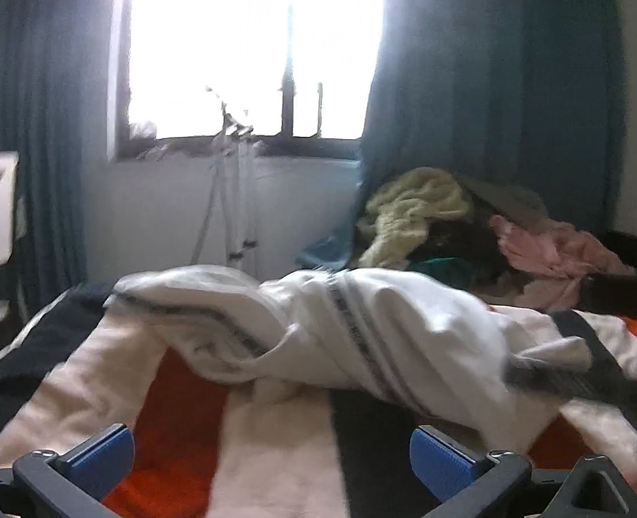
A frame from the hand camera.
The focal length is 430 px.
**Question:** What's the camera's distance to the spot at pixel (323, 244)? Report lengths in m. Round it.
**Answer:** 1.6 m from the camera.

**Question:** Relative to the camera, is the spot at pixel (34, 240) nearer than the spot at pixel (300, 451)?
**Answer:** no

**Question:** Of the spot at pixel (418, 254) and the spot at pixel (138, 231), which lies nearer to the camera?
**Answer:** The spot at pixel (418, 254), I think.

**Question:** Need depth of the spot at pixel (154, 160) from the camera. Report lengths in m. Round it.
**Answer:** Its depth is about 1.7 m.

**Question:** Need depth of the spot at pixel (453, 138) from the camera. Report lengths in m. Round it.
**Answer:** The depth is 1.7 m.

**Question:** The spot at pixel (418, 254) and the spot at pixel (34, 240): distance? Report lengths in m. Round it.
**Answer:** About 1.6 m.

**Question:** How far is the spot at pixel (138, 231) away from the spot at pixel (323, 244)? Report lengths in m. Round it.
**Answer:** ~0.8 m

